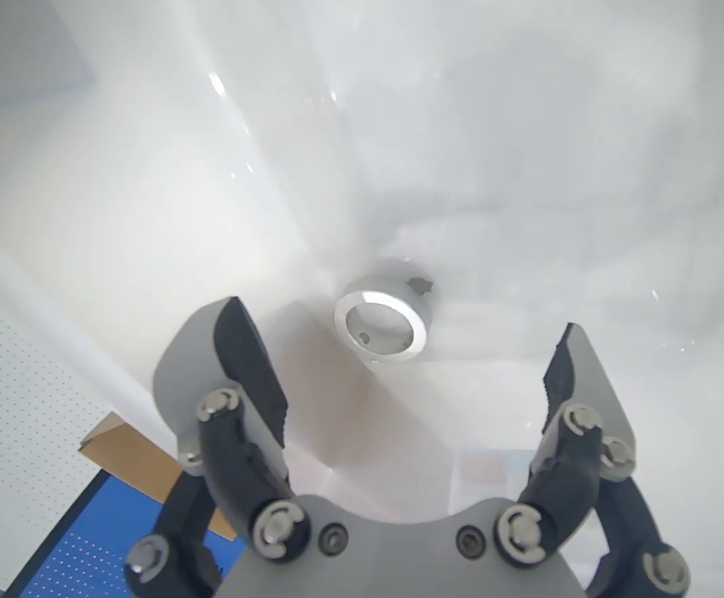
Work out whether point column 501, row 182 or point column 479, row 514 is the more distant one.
Point column 501, row 182, by depth.
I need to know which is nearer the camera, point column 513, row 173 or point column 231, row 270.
That's point column 513, row 173.
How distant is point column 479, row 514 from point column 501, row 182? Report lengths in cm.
roughly 11.0 centimeters
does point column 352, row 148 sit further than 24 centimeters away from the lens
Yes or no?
no
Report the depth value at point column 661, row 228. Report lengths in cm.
Approximately 11.1 centimeters.
